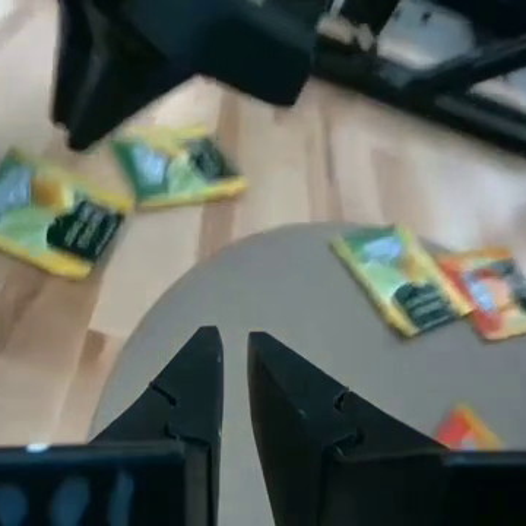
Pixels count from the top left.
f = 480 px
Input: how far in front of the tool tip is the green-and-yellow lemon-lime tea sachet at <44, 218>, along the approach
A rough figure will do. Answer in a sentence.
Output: It's 14 cm.
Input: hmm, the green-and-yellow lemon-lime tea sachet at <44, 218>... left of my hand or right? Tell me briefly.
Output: The green-and-yellow lemon-lime tea sachet at <44, 218>? left.
